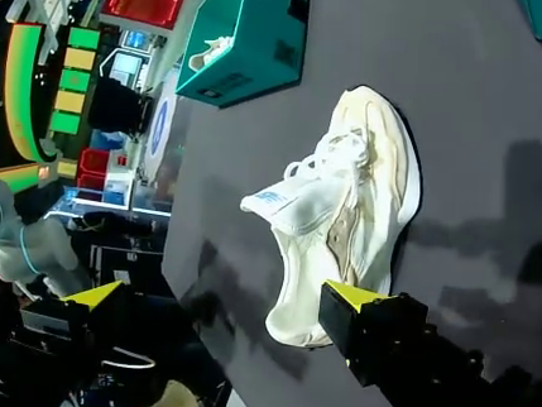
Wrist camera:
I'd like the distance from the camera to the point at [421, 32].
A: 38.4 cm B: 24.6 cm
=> B
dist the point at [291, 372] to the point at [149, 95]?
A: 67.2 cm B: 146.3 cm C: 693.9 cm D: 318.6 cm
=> C
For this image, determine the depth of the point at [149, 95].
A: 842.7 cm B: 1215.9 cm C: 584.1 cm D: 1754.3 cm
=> C
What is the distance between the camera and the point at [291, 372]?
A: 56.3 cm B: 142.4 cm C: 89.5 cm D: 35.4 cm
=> D
